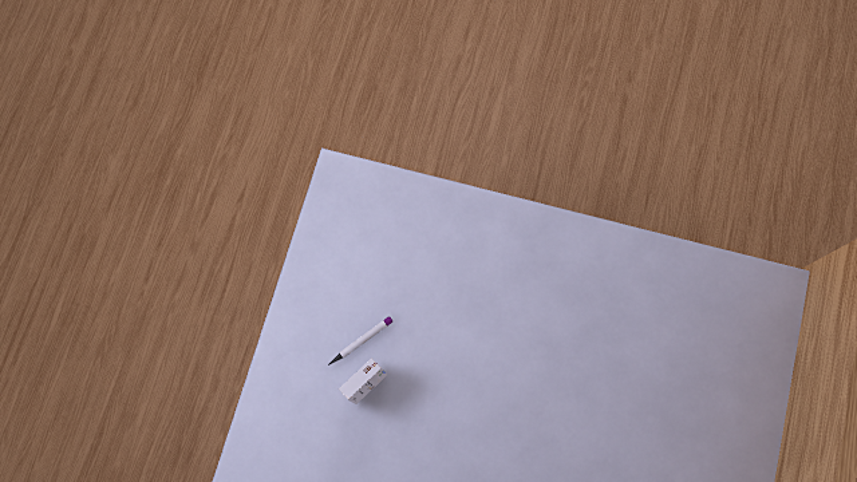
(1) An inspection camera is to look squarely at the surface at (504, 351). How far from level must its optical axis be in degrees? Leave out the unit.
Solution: 90
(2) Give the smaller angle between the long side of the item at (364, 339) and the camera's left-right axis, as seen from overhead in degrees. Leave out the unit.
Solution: 36
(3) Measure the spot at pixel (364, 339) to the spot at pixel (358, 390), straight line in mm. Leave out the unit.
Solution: 104
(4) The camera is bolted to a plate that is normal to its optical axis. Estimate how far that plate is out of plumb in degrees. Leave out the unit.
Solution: 75
